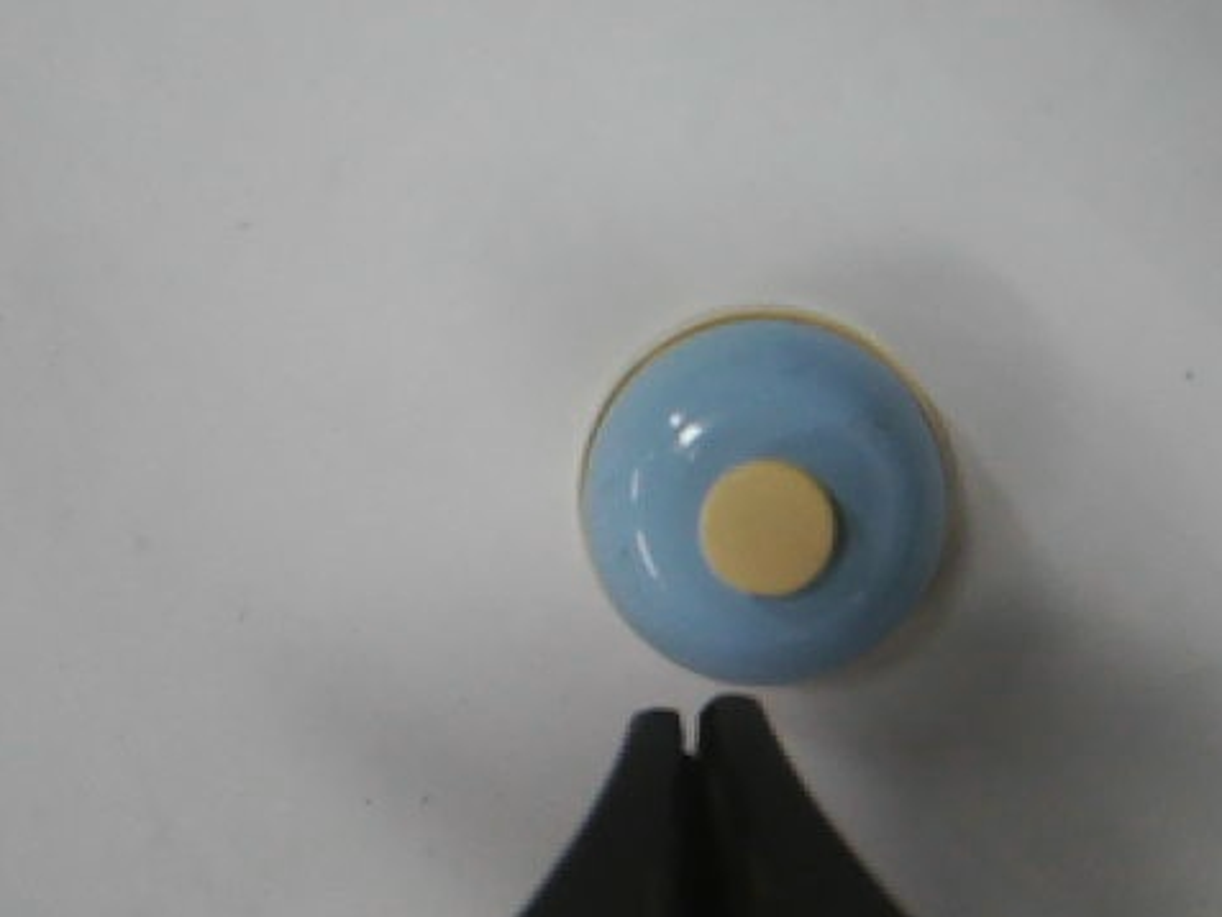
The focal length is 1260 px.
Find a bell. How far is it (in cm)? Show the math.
Pixel: (767, 500)
Edge pixels: (634, 628), (894, 368)
Size in pixels = √((894 − 634)² + (628 − 368)²) = 368 px
Actual size ≈ 5.9 cm
Distance from the camera = focal length × actual size ÷ size in pixels = 1260 × 5.9 ÷ 368 = 20.2 cm
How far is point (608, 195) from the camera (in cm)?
22.4
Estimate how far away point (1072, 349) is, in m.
0.223
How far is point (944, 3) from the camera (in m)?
0.220
